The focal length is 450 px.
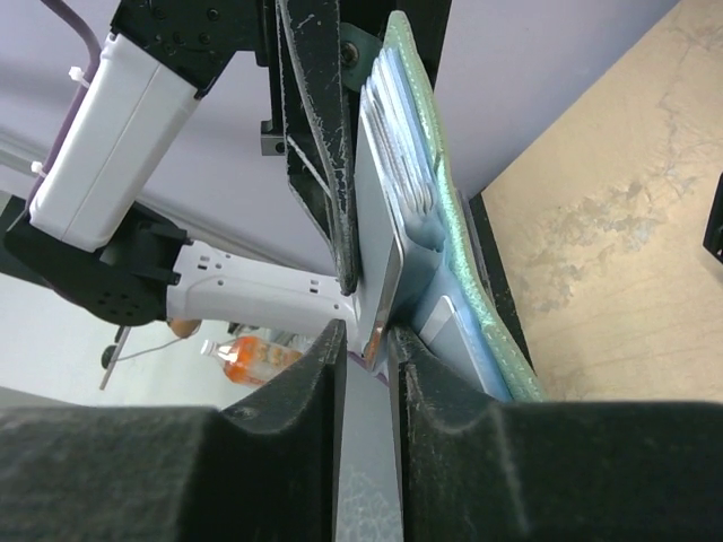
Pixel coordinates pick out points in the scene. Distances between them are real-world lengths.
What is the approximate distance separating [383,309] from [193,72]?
200 mm

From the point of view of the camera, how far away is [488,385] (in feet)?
0.326

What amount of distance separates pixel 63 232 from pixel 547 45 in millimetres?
559

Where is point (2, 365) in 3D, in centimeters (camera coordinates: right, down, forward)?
(-190.3, 45.9, 227.6)

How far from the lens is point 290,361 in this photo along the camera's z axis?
0.900 metres

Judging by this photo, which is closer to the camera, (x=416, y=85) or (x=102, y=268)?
(x=416, y=85)

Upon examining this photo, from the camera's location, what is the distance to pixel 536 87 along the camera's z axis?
580 millimetres

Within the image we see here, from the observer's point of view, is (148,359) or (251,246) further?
(148,359)

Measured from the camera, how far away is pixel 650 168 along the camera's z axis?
0.421 m

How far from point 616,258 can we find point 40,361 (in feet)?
9.309

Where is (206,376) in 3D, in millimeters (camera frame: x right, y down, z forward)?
(-1032, 631, 2801)

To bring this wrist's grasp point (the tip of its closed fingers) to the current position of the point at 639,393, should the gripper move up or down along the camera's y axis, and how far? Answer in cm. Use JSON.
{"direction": "down", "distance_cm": 7.7}

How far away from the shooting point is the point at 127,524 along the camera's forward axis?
29 millimetres

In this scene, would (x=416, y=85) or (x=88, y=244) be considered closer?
(x=416, y=85)

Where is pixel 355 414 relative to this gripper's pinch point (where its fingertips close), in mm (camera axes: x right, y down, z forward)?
(-21, 201, 548)

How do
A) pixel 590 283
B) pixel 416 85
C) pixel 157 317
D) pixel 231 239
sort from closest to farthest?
pixel 416 85 → pixel 157 317 → pixel 590 283 → pixel 231 239

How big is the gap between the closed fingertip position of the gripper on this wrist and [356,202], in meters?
0.043

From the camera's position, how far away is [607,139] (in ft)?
1.583

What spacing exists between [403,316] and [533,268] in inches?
16.12

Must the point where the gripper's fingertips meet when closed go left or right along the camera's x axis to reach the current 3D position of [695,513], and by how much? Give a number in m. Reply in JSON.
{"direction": "right", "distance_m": 0.023}

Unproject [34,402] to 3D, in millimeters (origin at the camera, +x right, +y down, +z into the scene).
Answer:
(-1749, 656, 2288)

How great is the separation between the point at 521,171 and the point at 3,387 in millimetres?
2752

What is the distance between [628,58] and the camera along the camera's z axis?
1.647 ft

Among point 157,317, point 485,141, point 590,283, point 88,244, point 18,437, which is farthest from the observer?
point 485,141

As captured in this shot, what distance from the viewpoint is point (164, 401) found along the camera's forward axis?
2.619 metres

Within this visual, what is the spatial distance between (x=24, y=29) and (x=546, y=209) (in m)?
0.652

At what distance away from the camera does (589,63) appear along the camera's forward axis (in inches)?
21.85
